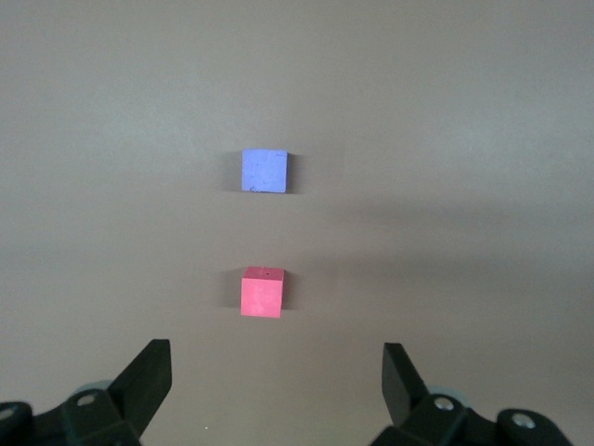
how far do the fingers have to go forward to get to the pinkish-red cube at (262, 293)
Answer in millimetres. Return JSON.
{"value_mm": 367}

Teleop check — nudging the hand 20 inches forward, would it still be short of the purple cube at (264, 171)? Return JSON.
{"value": false}

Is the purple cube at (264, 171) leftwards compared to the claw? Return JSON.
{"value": true}

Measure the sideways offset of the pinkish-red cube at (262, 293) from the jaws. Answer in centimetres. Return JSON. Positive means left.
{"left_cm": 4.6}

